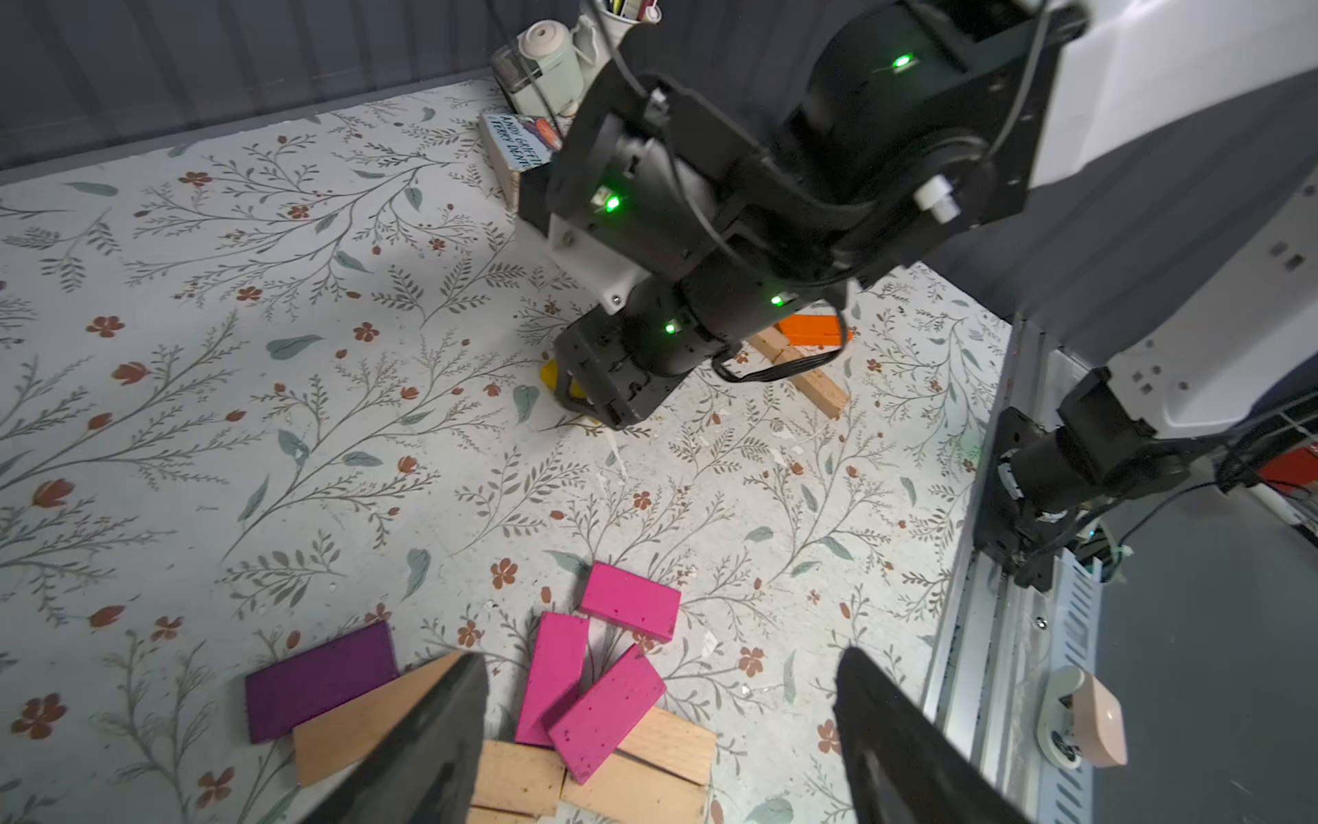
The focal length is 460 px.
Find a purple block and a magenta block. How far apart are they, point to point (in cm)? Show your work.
Purple block: pixel (299, 688), depth ~ 22.1 cm
Magenta block: pixel (560, 642), depth ~ 26.2 cm
Gap across the image ~ 11.6 cm
Depth gap = 26.2 - 22.1 = 4.1 cm
Distance = sqrt(gap across the image**2 + depth gap**2) = sqrt(11.6**2 + 4.1**2) = 12.3 cm
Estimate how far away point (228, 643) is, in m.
0.232
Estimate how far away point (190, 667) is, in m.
0.223
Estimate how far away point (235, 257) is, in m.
0.342
